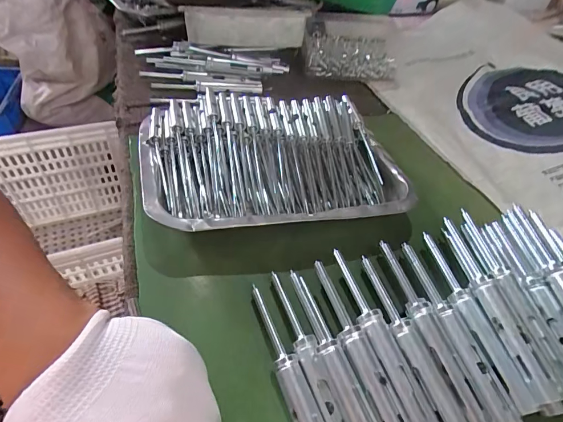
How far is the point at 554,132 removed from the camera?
0.500 metres

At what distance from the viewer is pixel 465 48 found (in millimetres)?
579

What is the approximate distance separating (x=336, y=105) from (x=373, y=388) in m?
0.277

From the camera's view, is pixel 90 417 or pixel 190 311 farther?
pixel 190 311

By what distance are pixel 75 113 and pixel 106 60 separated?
20.5 cm

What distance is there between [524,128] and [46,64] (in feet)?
3.731

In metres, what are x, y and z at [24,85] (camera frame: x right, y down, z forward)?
(-0.848, -0.412, 1.146)

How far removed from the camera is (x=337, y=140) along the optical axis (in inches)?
14.83

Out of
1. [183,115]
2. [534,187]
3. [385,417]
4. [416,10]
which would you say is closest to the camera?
[385,417]

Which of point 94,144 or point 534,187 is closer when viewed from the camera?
point 534,187

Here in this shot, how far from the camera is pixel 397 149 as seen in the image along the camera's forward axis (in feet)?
1.472

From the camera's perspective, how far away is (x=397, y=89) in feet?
1.672

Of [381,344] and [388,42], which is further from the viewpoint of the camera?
[388,42]

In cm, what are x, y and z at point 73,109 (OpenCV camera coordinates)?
(-69.2, -33.8, 116.3)

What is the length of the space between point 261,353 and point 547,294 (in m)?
0.218

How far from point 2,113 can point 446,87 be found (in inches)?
50.81

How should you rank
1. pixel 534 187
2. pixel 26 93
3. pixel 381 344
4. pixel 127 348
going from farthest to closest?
pixel 26 93 > pixel 534 187 > pixel 381 344 > pixel 127 348

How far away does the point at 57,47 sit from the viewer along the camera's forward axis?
3.286 ft

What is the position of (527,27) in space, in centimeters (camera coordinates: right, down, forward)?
(44.6, -33.4, 67.8)

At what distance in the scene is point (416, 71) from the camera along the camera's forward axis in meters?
0.541

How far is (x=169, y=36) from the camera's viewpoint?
1.795ft

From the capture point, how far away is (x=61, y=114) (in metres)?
1.166

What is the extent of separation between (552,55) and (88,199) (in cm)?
108.7
